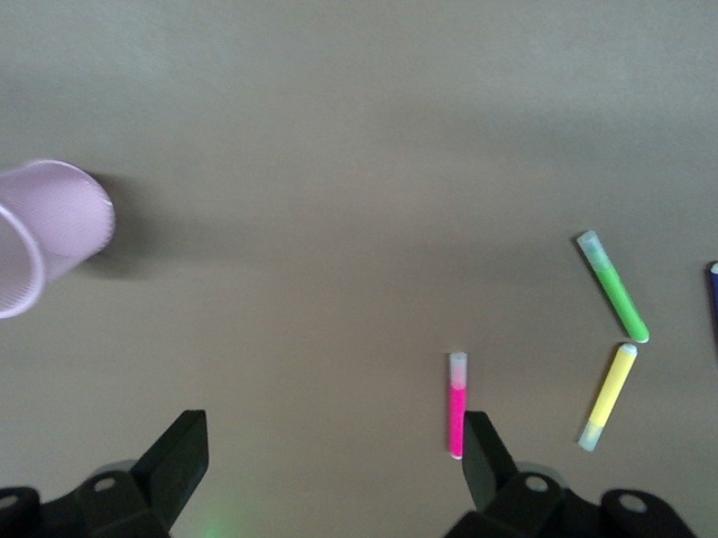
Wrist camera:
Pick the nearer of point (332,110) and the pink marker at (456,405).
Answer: Point (332,110)
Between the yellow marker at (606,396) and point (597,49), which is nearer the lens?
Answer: Point (597,49)
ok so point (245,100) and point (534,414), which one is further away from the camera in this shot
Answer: Point (534,414)
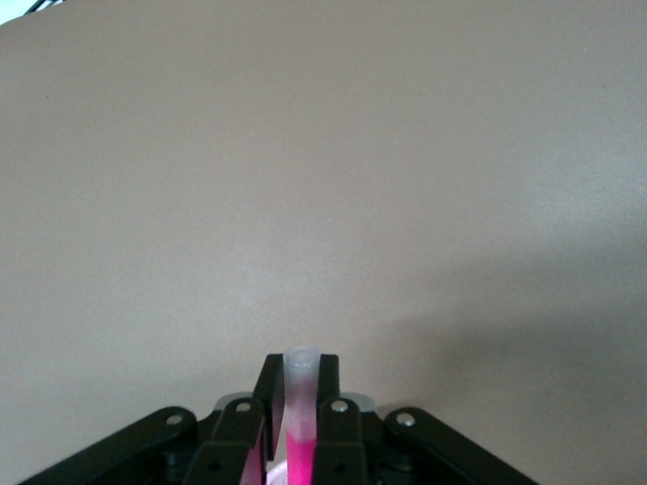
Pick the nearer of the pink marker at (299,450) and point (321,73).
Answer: The pink marker at (299,450)
